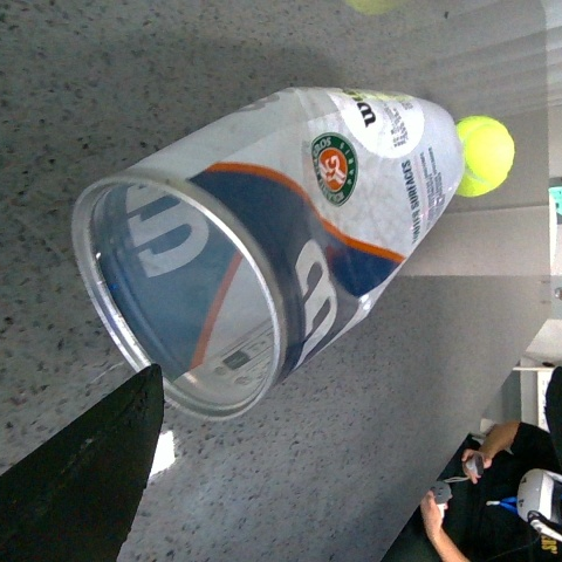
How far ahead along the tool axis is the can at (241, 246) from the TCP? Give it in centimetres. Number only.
2.4
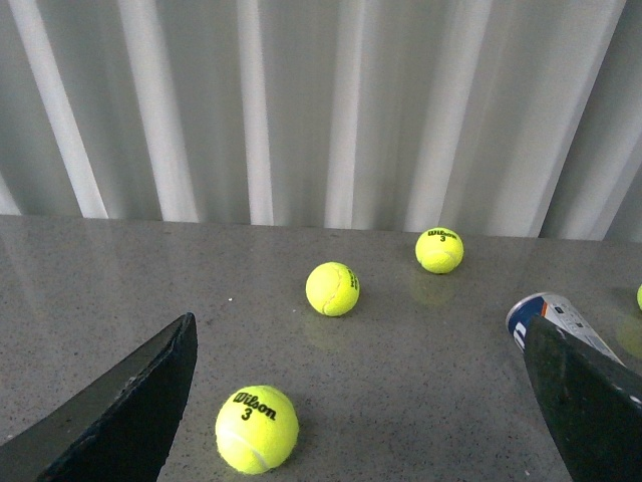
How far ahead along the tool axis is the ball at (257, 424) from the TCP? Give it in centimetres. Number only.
12.3
